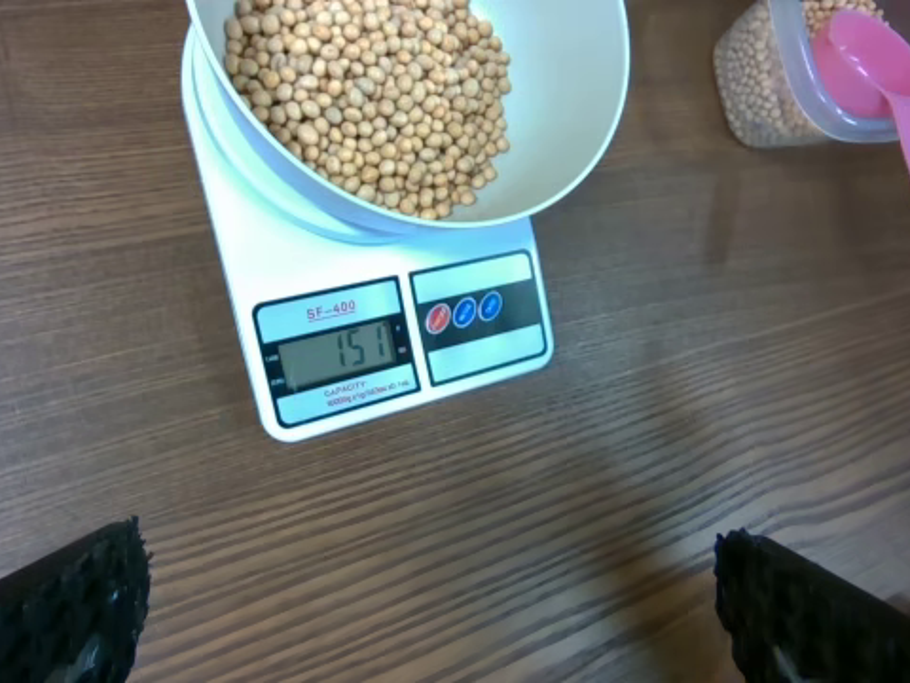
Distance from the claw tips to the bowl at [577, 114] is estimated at 218 mm.
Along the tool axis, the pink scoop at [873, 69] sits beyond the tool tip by 332 mm.
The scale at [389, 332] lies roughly 197 mm from the fingertips.
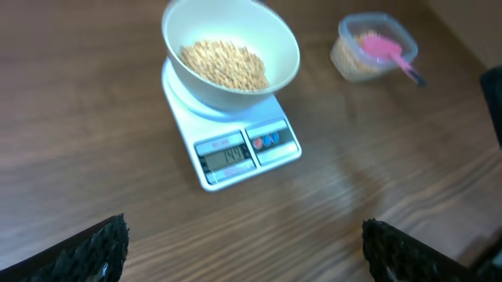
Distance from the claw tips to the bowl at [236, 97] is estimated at 198 mm.
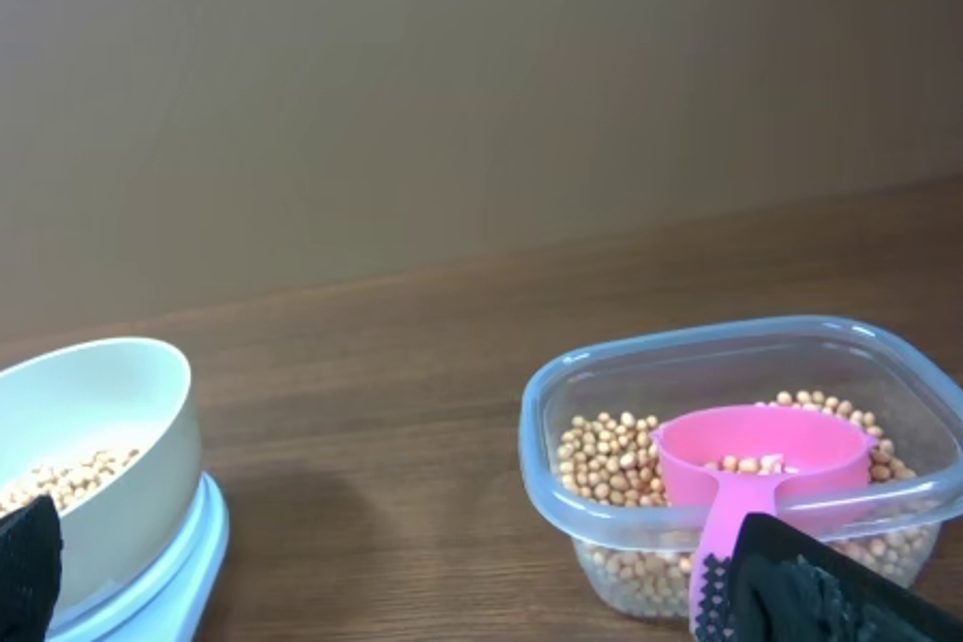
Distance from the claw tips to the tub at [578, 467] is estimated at 237 mm.
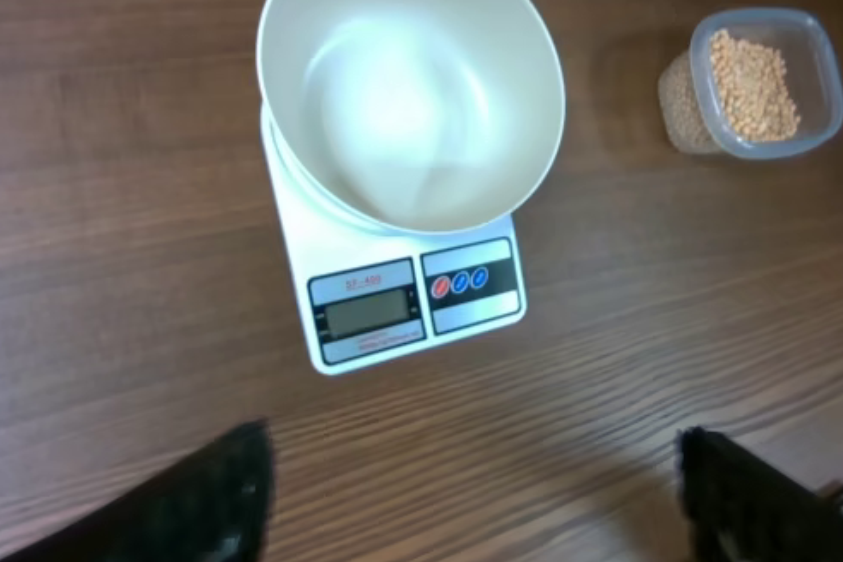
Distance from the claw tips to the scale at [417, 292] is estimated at 272 mm.
